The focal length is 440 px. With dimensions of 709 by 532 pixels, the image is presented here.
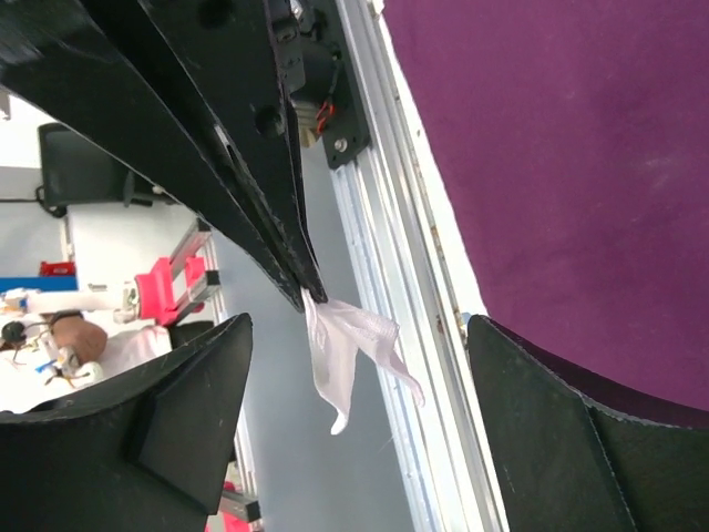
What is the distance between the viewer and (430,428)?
0.401 m

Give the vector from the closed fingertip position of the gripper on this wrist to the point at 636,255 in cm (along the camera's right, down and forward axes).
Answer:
(16.0, -2.8, 10.1)

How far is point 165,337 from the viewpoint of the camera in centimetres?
109.3

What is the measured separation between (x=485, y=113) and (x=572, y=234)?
4.51 inches

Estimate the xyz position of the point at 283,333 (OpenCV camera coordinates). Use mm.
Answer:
(-115, 86, 626)

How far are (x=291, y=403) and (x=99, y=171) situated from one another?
2.099 meters

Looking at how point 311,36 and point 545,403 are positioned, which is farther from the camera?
point 311,36

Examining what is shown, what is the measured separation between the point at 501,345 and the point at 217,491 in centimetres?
8.3

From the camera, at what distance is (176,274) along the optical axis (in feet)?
3.343

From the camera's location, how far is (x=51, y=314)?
3.005ft

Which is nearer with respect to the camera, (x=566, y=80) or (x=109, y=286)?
(x=566, y=80)

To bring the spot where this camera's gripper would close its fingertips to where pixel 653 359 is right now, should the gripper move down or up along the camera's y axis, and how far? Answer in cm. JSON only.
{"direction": "down", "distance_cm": 3.2}

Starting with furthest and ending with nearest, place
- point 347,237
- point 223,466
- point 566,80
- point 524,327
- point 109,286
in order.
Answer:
point 109,286 → point 347,237 → point 524,327 → point 566,80 → point 223,466

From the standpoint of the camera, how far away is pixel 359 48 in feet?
1.458

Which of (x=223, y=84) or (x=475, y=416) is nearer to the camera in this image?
(x=223, y=84)

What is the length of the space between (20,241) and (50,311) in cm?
167.6

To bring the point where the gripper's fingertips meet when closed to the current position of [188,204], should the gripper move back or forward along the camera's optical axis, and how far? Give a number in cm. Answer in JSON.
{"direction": "back", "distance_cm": 2.7}

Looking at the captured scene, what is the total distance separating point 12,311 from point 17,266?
1618 mm

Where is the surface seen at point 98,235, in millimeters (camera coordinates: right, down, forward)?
(-1349, -190, 2194)

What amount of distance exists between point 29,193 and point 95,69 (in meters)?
2.700

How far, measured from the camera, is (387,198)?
42.9 centimetres

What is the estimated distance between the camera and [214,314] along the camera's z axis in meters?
0.879

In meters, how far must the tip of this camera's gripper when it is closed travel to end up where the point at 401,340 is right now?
0.284

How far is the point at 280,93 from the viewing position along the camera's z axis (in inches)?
4.29

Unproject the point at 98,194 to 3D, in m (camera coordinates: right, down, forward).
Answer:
(-1.354, -0.400, 2.201)

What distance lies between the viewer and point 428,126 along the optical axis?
0.376m

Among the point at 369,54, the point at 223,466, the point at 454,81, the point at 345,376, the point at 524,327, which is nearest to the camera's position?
the point at 223,466
